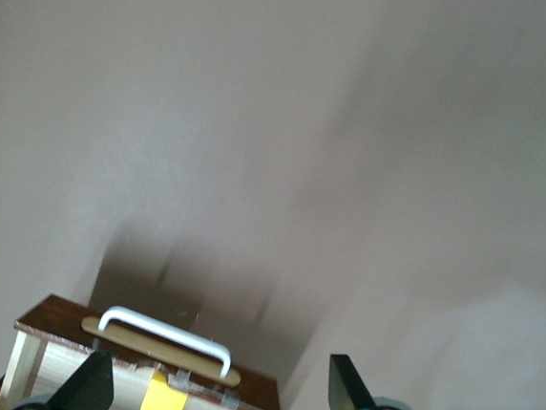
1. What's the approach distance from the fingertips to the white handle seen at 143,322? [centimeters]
Looks like 26.9 centimeters.
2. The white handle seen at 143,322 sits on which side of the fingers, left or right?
From what I can see, left.
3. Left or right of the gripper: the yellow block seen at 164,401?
Hmm, left.
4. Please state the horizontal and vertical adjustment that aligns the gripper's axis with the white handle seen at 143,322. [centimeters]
The gripper should go 11.2 centimeters to the left and 8.3 centimeters down.
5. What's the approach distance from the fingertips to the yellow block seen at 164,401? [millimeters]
Roughly 267 millimeters ahead of the tips.
